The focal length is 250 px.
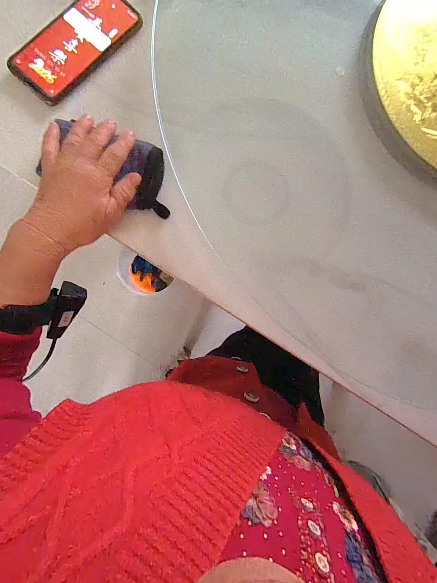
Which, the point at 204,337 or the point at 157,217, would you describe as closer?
the point at 157,217

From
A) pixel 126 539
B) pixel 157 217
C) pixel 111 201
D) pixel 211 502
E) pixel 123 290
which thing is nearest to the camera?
pixel 126 539

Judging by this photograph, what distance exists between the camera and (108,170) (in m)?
0.261

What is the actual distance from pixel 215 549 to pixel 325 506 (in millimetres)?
111

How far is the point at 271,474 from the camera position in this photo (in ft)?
0.780

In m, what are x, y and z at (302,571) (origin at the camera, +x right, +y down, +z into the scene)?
(0.051, 0.171, 0.169)

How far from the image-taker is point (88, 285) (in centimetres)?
98.7

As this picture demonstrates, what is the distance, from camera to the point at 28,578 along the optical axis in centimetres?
13.1

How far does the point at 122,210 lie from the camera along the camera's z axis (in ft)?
0.914

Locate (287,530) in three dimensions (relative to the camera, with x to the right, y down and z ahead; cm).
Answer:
(4.8, 16.7, 19.2)

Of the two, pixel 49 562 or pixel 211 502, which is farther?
pixel 211 502

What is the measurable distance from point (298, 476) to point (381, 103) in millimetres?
427

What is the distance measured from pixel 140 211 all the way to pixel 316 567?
1.091 ft

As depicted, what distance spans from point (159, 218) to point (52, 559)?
0.917ft

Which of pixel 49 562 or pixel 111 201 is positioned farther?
pixel 111 201

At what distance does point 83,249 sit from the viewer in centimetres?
94.7

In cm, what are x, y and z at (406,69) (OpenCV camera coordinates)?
(23.2, -27.7, 30.8)

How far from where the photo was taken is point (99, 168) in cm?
25.6

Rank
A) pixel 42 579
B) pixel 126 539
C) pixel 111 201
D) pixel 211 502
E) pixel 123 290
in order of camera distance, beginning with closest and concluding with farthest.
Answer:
1. pixel 42 579
2. pixel 126 539
3. pixel 211 502
4. pixel 111 201
5. pixel 123 290

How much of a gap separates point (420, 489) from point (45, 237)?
1.618 meters

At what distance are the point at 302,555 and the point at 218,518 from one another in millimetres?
57

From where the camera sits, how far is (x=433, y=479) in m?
1.111

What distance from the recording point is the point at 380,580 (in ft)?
0.639
